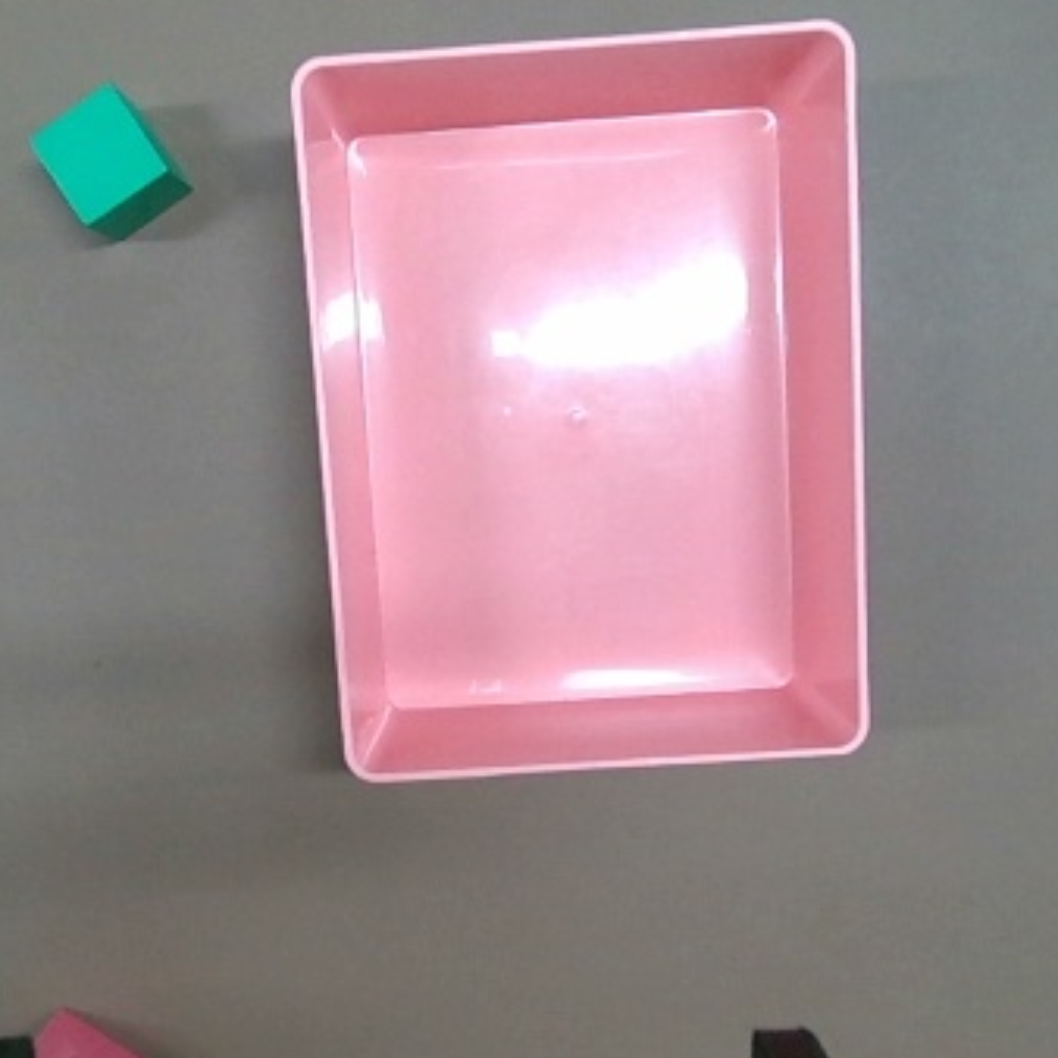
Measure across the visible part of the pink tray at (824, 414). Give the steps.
Real span ≈ 32.5 cm
Opposite edges: (570, 40), (614, 765)
Span in the image = √((614 − 570)² + (765 − 40)²) = 726 px
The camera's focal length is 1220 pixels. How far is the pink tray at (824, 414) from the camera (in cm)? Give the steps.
Depth = focal length × real span ÷ span in the image = 1220 × 32.5 ÷ 726 = 54.6 cm
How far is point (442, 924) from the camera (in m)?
0.67
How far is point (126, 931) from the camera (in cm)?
67.7
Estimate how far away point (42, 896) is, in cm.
67.5
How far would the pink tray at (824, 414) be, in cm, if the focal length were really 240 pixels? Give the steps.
Depth = focal length × real span ÷ span in the image = 240 × 32.5 ÷ 726 = 10.7 cm
